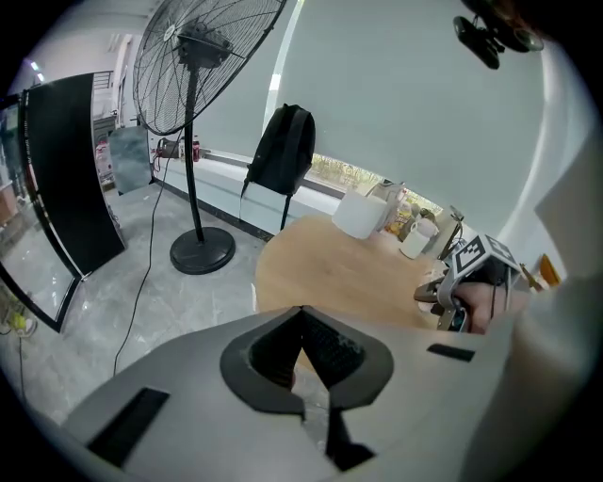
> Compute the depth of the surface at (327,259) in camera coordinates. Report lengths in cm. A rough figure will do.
32 centimeters
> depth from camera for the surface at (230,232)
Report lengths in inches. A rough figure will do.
39 inches
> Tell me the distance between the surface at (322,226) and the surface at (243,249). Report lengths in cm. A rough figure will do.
63 centimeters
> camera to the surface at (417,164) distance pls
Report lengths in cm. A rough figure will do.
56 centimeters
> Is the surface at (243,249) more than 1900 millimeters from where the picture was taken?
no
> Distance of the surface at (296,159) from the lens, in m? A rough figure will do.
0.62 meters
